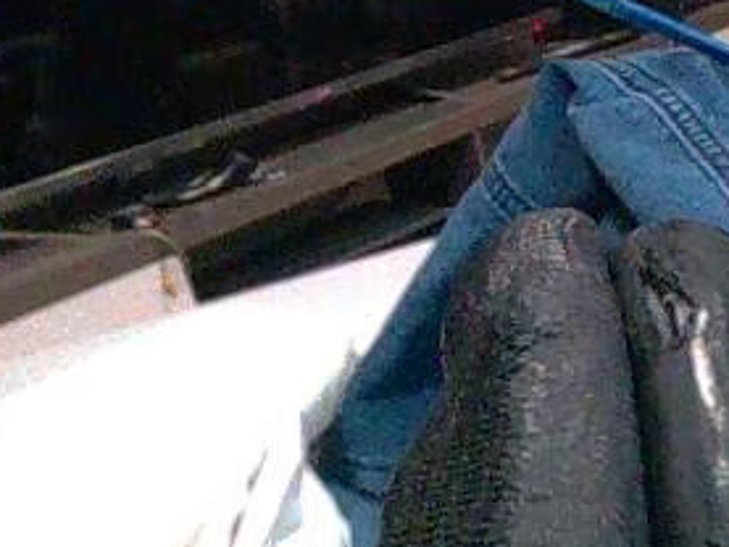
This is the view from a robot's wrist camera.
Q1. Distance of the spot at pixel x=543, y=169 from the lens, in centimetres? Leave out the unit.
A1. 30.8

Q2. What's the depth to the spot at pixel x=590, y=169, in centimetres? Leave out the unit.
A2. 29.4

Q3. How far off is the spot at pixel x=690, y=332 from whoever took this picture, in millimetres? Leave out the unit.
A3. 71

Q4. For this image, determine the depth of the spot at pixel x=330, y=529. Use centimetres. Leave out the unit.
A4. 28.9

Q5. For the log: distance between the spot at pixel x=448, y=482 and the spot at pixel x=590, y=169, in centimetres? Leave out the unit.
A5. 24.0

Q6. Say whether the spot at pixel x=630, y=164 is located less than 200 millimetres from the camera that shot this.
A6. Nope

